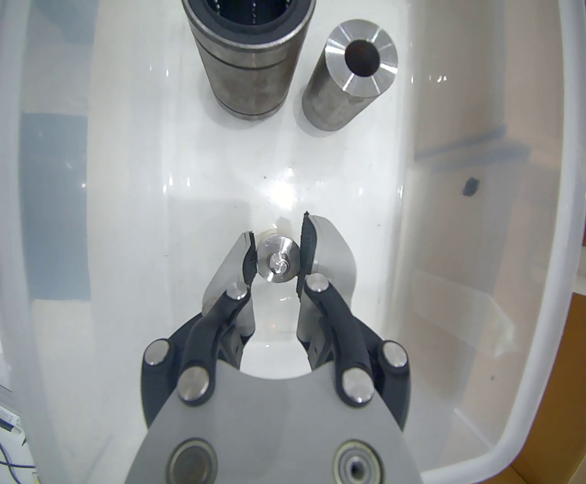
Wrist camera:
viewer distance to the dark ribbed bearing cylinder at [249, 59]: 8.4 cm
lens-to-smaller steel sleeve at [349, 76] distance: 10.3 cm
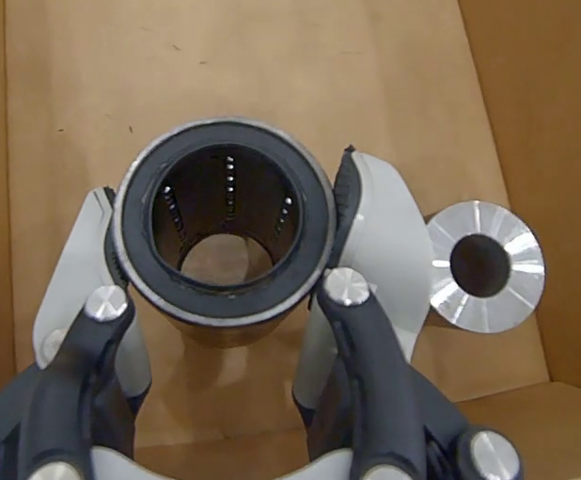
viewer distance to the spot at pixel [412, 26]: 19.6 cm
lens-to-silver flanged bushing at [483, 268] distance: 14.3 cm
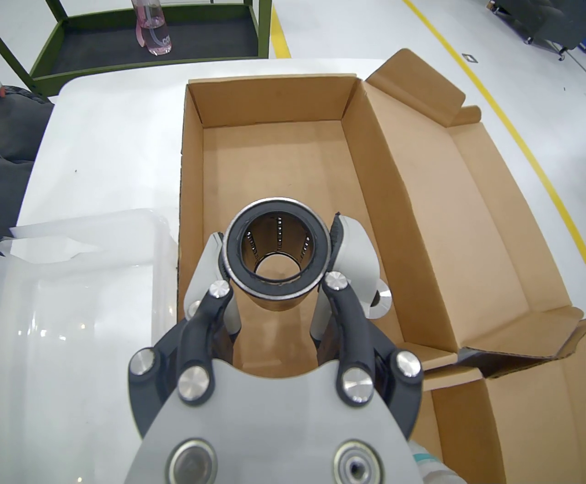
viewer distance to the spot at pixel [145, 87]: 33.6 cm
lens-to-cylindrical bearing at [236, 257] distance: 10.4 cm
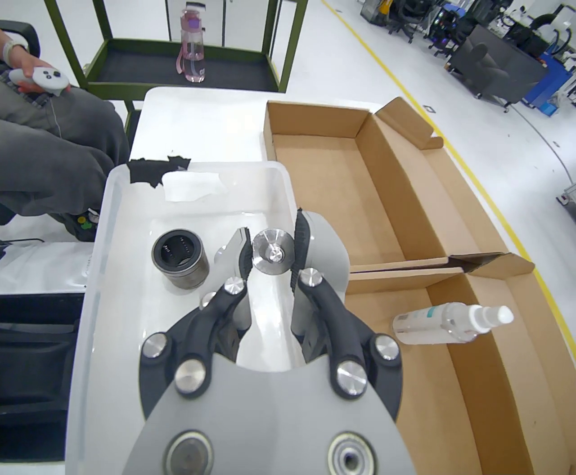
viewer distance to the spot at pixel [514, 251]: 124.5 cm
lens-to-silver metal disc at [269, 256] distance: 12.2 cm
